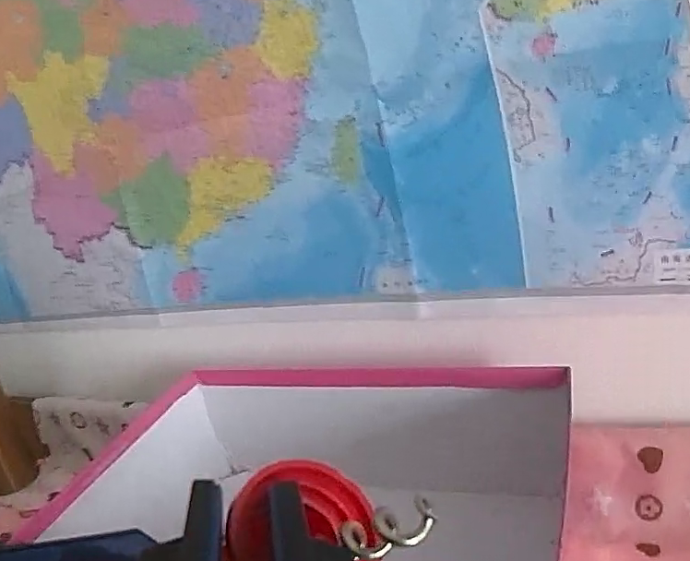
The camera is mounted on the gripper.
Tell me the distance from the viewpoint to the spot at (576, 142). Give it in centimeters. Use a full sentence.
Measured from the camera, the spot at (576, 142) is 31.6 centimeters away.
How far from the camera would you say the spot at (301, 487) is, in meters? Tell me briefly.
The spot at (301, 487) is at a depth of 0.121 meters.
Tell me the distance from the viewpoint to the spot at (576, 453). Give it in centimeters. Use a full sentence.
From the viewpoint of this photo, the spot at (576, 453) is 35.4 centimeters away.
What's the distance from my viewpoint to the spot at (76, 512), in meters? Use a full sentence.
Along the camera's viewing axis, the spot at (76, 512) is 0.316 meters out.
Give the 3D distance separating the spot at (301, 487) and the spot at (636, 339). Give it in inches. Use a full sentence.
In the real scene, the spot at (301, 487) and the spot at (636, 339) are separated by 11.7 inches, point to point.
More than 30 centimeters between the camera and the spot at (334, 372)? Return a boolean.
true
